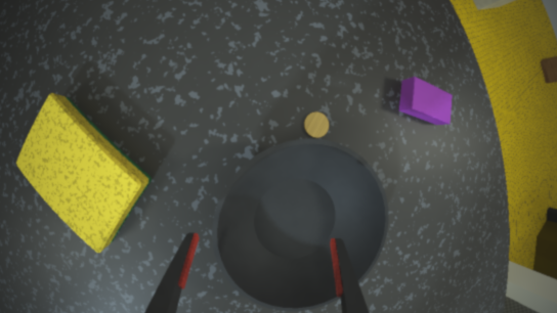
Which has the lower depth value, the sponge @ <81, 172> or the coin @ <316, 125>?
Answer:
sponge
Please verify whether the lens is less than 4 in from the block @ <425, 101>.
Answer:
no
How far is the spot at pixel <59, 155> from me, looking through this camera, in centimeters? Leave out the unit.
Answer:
12.6
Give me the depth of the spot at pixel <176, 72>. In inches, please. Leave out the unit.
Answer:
6.5
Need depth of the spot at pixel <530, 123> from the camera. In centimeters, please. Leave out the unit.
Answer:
140.5
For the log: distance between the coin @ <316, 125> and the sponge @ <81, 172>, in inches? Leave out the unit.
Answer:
6.7
